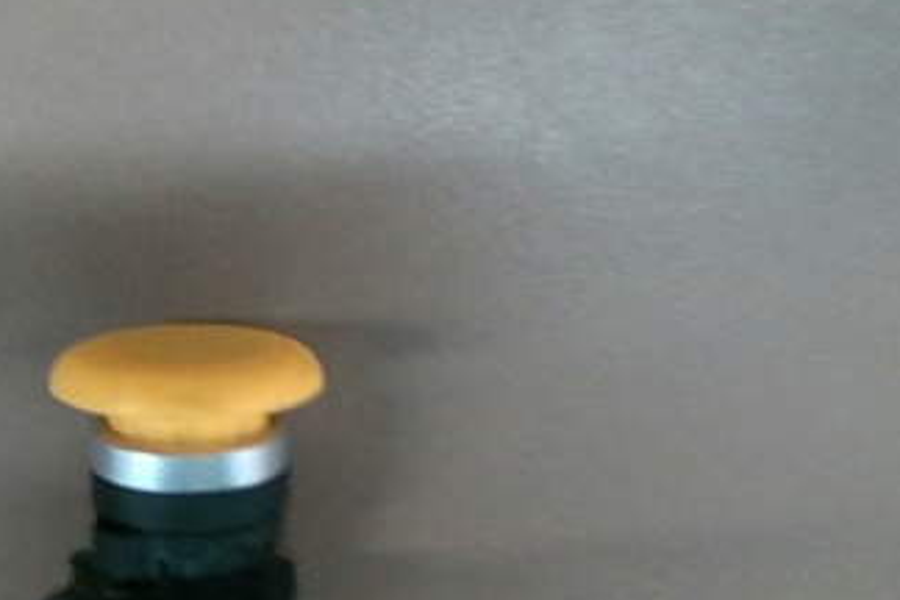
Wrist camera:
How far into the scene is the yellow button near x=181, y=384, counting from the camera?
Roughly 15.2 cm.
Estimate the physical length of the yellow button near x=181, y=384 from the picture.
3.9 cm end to end.
